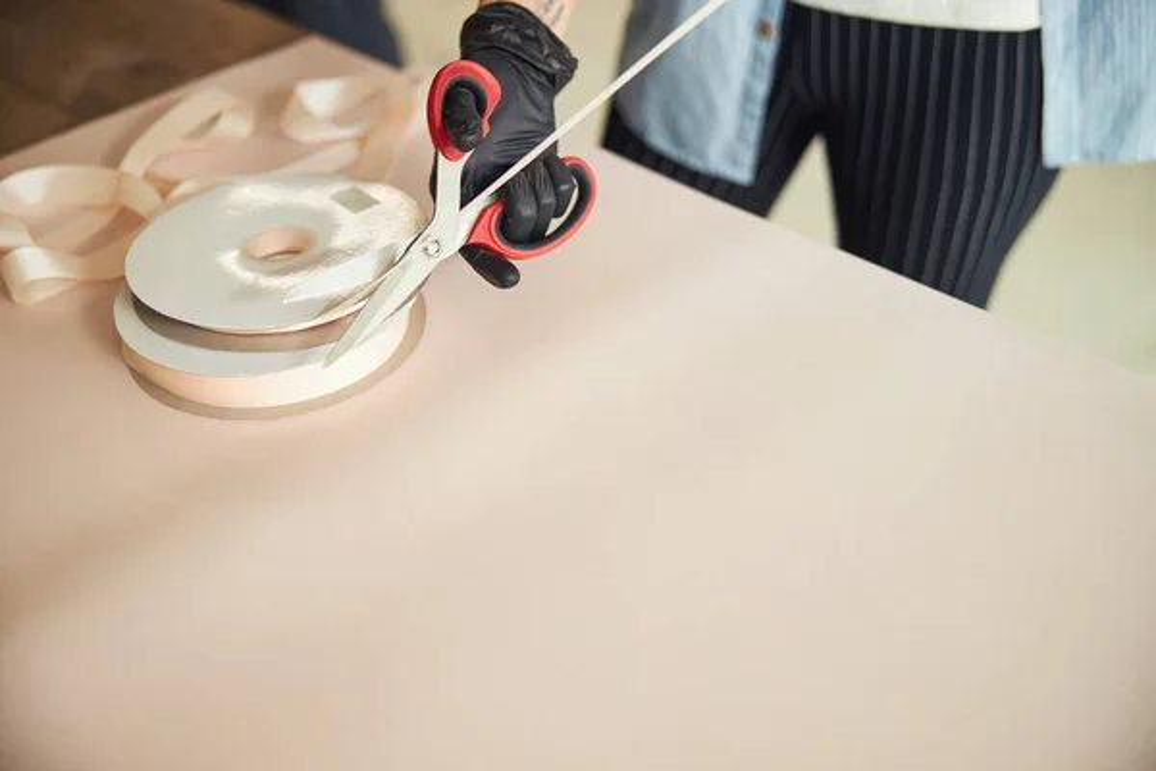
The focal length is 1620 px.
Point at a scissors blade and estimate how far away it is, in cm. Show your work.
Location: (347, 274)
Edges: (284, 301), (415, 239)
Span in pixels = √((415 − 284)² + (301 − 239)²) = 145 px
True span ≈ 9.1 cm
Depth = focal length × true span ÷ span in pixels = 1620 × 9.1 ÷ 145 = 101.7 cm
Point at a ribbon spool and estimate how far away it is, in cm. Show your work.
Location: (241, 288)
Edges: (122, 353), (422, 222)
Span in pixels = √((422 − 122)² + (353 − 222)²) = 327 px
True span ≈ 20.6 cm
Depth = focal length × true span ÷ span in pixels = 1620 × 20.6 ÷ 327 = 102.1 cm
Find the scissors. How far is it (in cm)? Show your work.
Location: (457, 218)
Edges: (326, 365), (499, 87)
Span in pixels = √((499 − 326)² + (365 − 87)²) = 327 px
True span ≈ 20.1 cm
Depth = focal length × true span ÷ span in pixels = 1620 × 20.1 ÷ 327 = 99.6 cm
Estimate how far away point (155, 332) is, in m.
1.014
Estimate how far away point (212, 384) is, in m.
0.996
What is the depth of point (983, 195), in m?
1.223
